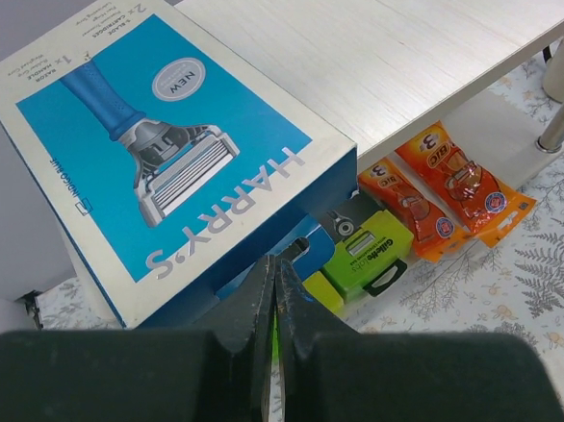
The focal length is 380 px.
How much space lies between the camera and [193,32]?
20.2 centimetres

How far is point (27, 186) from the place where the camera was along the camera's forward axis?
0.45 metres

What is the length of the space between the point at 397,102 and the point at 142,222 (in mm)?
141

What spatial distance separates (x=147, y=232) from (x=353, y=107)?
0.12 metres

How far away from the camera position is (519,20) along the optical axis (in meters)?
0.21

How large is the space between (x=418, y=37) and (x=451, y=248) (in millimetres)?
273

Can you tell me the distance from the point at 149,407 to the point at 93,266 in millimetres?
132

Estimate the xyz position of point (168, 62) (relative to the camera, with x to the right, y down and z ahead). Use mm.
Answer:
(-58, -76, 194)

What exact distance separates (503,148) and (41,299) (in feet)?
2.34

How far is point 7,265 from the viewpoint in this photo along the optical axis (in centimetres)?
52.4

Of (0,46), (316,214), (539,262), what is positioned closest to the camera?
(316,214)

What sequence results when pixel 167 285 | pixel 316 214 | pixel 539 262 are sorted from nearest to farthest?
pixel 167 285 → pixel 316 214 → pixel 539 262

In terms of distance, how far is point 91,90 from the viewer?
19.4 centimetres

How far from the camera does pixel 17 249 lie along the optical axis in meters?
0.51

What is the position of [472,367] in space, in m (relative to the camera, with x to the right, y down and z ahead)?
(0.016, 0.013, 0.031)

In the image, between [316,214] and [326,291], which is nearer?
[316,214]

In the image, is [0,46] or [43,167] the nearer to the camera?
[43,167]

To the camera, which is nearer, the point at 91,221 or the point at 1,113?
the point at 91,221

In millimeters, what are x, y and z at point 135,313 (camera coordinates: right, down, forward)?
(-52, 37, 133)

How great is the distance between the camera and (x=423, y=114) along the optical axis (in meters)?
0.20

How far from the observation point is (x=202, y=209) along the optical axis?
5.89 inches

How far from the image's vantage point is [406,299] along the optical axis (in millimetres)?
490

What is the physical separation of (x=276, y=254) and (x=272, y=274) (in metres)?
0.03
